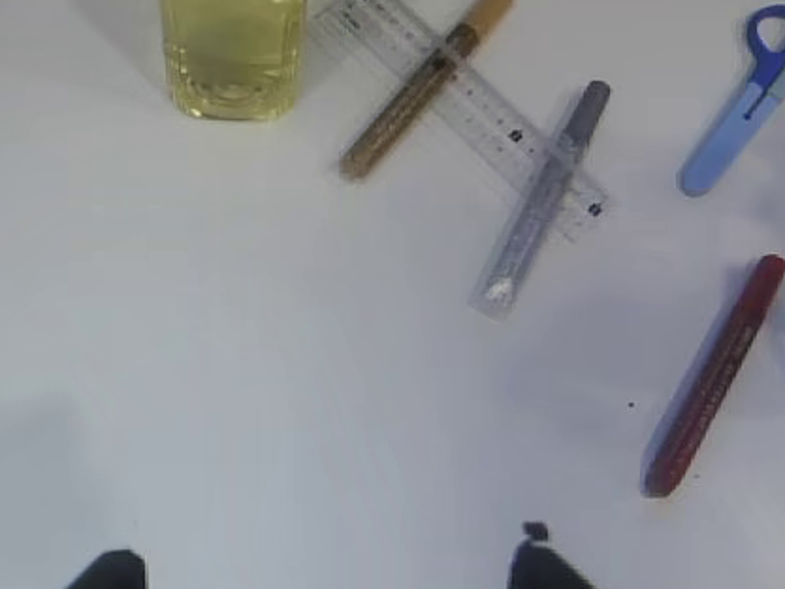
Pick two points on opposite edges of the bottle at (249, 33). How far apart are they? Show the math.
Physical size ≈ 5.6 cm
Edge pixels: (164, 33), (300, 33)
Size in the image = 300 − 164 = 136 px
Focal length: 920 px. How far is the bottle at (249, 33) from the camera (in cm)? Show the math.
Depth = focal length × physical size ÷ size in the image = 920 × 5.6 ÷ 136 = 37.9 cm
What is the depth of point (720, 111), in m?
0.46
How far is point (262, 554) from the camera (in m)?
0.38
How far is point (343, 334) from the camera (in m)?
0.41
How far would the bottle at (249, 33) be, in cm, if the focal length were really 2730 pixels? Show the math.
Depth = focal length × physical size ÷ size in the image = 2730 × 5.6 ÷ 136 = 112.4 cm
